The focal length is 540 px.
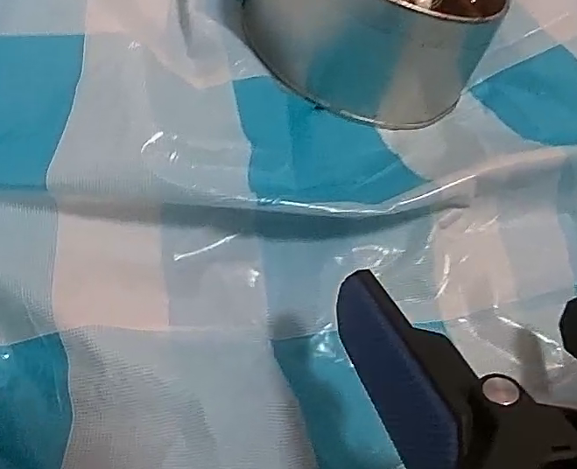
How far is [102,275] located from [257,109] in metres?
0.069

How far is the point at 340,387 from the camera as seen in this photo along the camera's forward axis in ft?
0.449

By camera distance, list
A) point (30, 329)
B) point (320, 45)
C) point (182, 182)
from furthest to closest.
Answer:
point (320, 45), point (182, 182), point (30, 329)

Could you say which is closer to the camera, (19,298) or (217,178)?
(19,298)

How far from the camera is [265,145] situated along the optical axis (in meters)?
0.158

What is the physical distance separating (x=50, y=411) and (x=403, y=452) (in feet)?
0.254

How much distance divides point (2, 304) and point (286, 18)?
12.6 centimetres

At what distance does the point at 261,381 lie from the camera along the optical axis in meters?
0.130

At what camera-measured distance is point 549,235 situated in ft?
0.576

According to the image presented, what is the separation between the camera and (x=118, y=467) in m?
0.106

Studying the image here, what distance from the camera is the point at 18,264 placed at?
0.437ft

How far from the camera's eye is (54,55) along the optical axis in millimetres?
147

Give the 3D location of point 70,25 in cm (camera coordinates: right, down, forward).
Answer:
(-6.7, -6.5, 14.9)

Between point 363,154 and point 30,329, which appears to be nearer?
point 30,329

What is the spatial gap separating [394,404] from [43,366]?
0.265 feet

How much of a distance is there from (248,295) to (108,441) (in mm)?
54

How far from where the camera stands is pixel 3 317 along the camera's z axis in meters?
0.125

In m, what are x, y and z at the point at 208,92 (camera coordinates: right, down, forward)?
(-0.024, -0.044, 0.161)

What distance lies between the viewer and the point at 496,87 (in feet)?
0.690

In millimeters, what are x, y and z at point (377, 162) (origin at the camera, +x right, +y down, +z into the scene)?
(29, -22, 172)

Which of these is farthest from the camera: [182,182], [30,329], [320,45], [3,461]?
[320,45]

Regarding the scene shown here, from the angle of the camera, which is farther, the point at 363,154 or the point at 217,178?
the point at 363,154

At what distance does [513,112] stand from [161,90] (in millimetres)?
139
